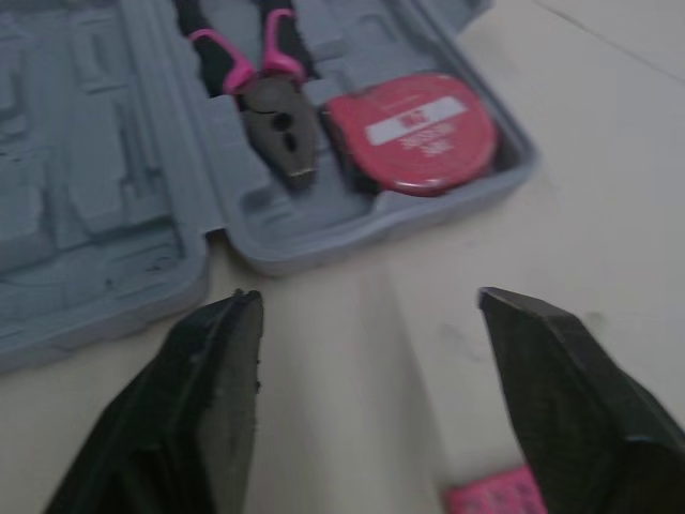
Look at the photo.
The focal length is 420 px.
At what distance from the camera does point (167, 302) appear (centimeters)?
13.7
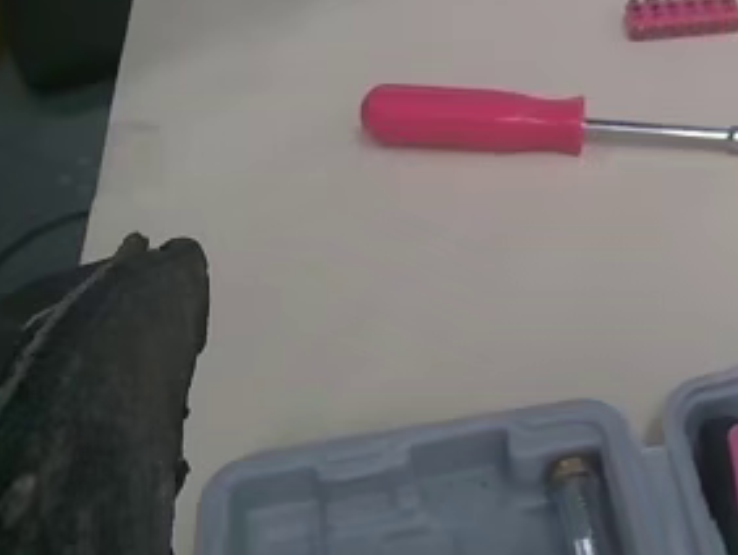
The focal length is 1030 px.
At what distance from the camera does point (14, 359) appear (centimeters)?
7.0
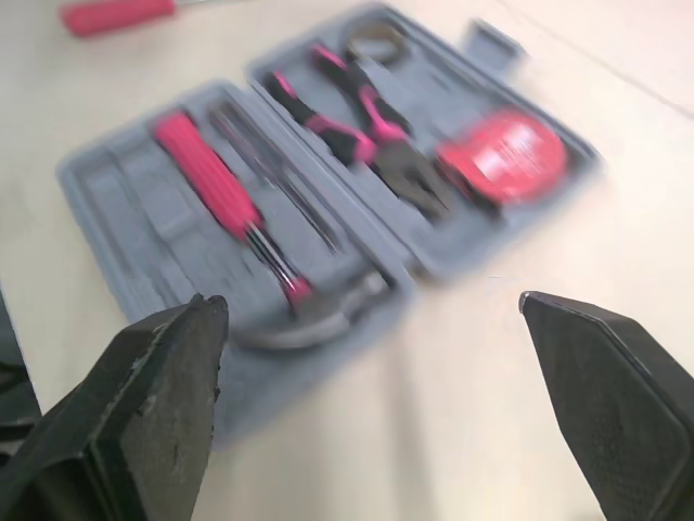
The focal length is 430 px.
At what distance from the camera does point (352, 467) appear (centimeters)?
18.1
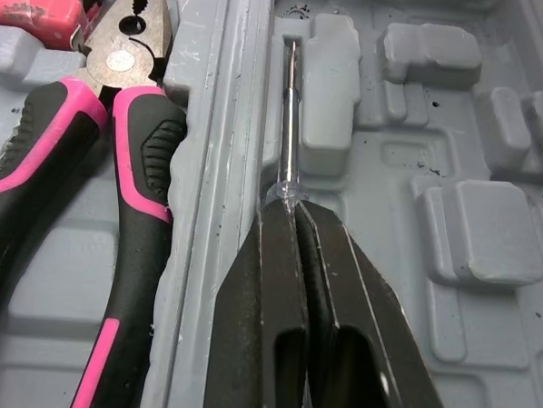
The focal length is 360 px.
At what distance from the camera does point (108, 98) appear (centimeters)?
11.7
